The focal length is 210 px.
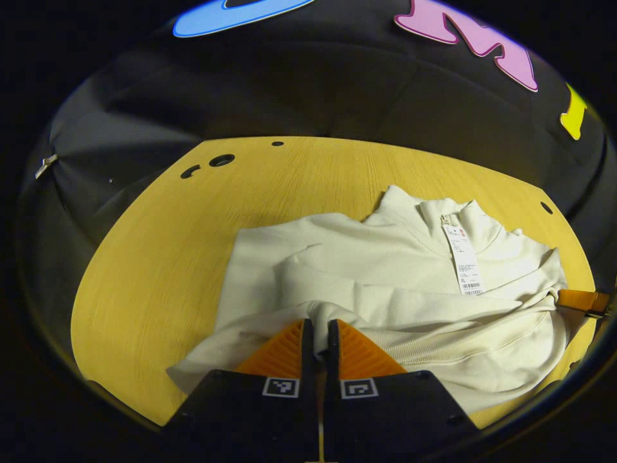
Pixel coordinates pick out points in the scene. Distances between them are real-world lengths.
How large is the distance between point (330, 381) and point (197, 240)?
8.83 inches

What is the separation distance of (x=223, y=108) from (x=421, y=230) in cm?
47.3

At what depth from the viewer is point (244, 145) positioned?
0.425m

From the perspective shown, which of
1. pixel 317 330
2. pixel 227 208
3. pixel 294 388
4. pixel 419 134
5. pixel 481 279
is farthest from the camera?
pixel 419 134

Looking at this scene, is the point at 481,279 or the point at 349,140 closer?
the point at 481,279

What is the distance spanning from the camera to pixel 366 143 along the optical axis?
41.5 cm

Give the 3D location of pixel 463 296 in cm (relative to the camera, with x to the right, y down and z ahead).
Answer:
(15.6, 7.5, 15.4)

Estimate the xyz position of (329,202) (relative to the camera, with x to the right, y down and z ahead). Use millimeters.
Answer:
(27, -44, 269)

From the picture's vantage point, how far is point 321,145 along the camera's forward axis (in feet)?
1.322

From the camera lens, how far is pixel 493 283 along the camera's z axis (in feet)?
0.528

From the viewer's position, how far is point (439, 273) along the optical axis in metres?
0.179

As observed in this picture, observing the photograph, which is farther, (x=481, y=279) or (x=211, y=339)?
(x=481, y=279)

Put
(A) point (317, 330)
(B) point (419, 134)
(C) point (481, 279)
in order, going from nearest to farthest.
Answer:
(A) point (317, 330), (C) point (481, 279), (B) point (419, 134)

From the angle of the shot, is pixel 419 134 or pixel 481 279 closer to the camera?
pixel 481 279

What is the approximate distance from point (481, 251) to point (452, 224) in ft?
0.191

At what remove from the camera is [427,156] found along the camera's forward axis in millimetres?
383

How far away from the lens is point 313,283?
165 mm

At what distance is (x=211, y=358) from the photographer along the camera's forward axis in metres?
0.109

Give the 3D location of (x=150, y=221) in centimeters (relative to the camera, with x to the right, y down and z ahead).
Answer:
(-25.2, -2.0, 25.5)

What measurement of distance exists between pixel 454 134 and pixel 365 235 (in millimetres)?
375

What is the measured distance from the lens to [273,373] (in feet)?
0.231

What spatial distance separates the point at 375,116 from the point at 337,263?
0.355m

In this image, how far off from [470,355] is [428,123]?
0.453 meters
